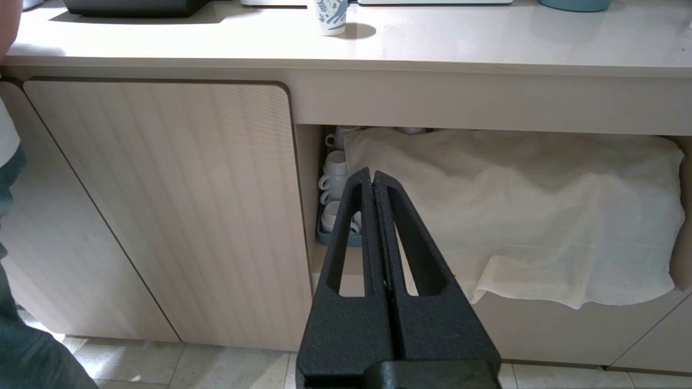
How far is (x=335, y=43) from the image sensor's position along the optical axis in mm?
550

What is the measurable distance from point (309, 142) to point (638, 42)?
539 mm

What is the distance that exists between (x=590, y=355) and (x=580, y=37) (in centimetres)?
86.6

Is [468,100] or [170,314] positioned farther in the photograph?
[170,314]

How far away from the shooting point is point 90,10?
64.6cm

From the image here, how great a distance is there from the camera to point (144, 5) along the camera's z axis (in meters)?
0.626

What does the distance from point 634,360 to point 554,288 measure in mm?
459

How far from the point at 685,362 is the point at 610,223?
22.36 inches

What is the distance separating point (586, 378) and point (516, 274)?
0.512 m

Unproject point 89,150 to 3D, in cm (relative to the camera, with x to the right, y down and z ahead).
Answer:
(-43.4, -7.5, 63.2)

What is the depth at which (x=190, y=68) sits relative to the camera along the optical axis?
0.534 m

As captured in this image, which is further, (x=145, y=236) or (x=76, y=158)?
(x=145, y=236)

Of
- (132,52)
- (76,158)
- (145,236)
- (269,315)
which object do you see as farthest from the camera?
(269,315)

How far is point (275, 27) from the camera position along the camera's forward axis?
60.5 cm

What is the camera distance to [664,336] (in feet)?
3.055

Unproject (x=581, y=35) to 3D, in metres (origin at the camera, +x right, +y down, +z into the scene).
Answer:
(0.352, -0.237, 0.570)

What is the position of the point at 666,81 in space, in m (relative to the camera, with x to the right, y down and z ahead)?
(0.421, -0.148, 0.503)

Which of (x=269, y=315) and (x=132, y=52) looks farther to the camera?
(x=269, y=315)

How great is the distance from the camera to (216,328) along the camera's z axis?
40.45 inches

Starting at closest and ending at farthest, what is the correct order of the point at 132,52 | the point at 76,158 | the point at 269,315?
the point at 132,52, the point at 76,158, the point at 269,315

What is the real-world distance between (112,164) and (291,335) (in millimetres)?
632

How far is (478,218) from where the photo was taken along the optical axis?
2.674 feet

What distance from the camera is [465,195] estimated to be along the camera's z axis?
2.633 ft
